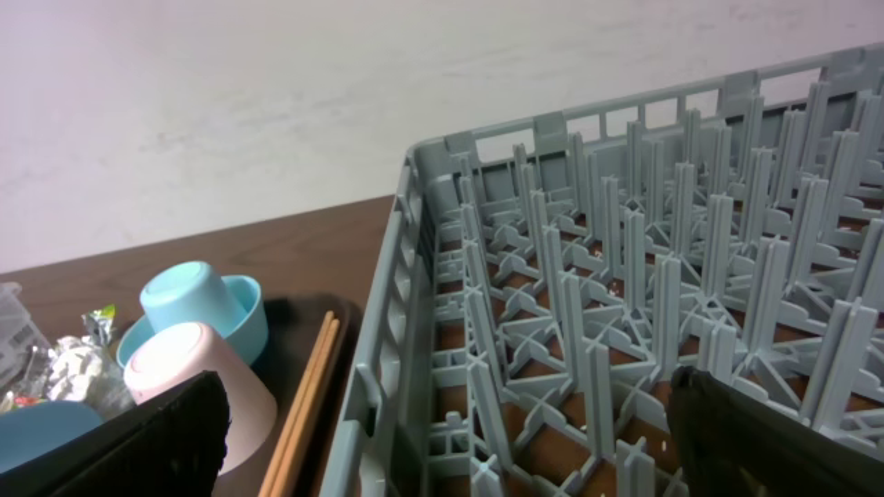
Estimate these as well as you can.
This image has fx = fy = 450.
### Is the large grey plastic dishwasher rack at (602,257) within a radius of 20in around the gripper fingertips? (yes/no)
yes

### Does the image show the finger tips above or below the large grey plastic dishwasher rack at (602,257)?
below

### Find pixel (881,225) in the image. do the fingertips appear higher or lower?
lower

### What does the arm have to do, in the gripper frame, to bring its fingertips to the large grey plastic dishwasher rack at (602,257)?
5.4in to the right / 3.7in down / 10.6in forward

